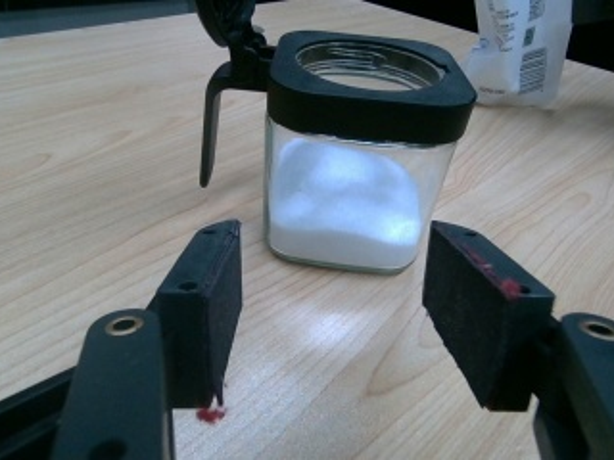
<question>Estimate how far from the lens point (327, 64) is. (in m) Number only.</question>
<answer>0.178</answer>
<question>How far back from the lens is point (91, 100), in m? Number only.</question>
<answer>0.299</answer>
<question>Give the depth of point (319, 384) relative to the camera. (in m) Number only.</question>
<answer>0.146</answer>
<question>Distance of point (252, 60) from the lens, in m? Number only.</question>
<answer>0.152</answer>
